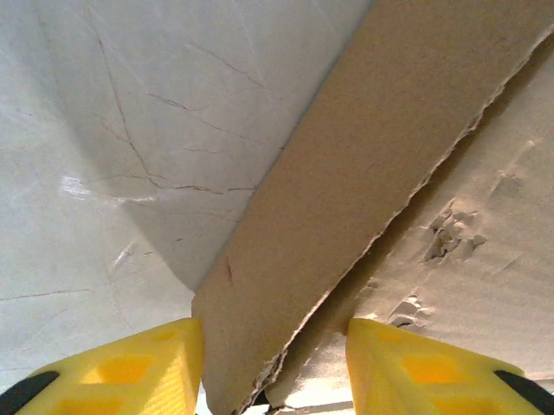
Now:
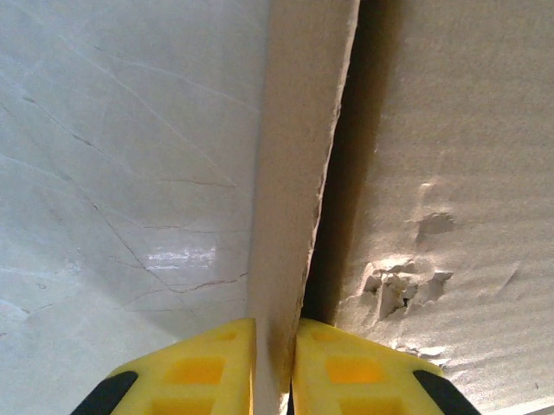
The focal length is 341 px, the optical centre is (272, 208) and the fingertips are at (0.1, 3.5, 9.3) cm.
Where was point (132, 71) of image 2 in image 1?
out of view
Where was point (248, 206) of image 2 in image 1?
[269, 115]
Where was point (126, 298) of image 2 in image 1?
[96, 174]
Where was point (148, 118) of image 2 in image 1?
out of view
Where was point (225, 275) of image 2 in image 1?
[214, 184]
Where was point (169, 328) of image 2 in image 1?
[131, 225]
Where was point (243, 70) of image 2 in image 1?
out of view
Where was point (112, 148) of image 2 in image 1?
out of view
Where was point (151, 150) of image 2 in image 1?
[196, 2]
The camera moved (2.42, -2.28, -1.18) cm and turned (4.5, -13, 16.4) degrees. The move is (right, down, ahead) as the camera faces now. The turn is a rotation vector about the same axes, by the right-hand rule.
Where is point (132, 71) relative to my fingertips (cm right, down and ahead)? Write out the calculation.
In image 1: out of view, so can't triangulate
Depth by eye ≈ 9.4 cm
Right of the camera = (x - centre x) · depth / focal length = (132 - 272) · 9.4 / 341 = -3.9 cm
Down from the camera = (y - centre y) · depth / focal length = (71 - 208) · 9.4 / 341 = -3.8 cm
From the fingertips = (right, down, depth) - fingertips = (-3.9, -3.8, 9.4) - (0.1, 3.5, 9.3) = (-4.0, -7.3, 0.1) cm
Between the fingers? no
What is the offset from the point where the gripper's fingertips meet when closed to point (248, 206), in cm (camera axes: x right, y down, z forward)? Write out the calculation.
In image 1: (269, 115)
Lens distortion: small
With the camera's turn undone = (269, 115) rotated by (-4.5, 13, -16.4) degrees = (323, 135)
Shift in x = 323 - 248 = 75 px
Pixels from centre = 323 - 272 = 51 px
Depth = (focal length · move right - pixels from centre · move ahead) / shift = (341 · 2.42 - 51 · (-1.18)) / 75 = (825.22 - (-60.18)) / 75 = 885.4 / 75 = 11.8 cm
Right of the camera = (x - centre x) · depth / focal length = (248 - 272) · 11.8 / 341 = -0.8 cm
Down from the camera = (y - centre y) · depth / focal length = (206 - 208) · 11.8 / 341 = -0.1 cm
From the fingertips = (right, down, depth) - fingertips = (-0.8, -0.1, 11.8) - (0.1, 3.5, 9.3) = (-0.9, -3.6, 2.5) cm
Between the fingers? no
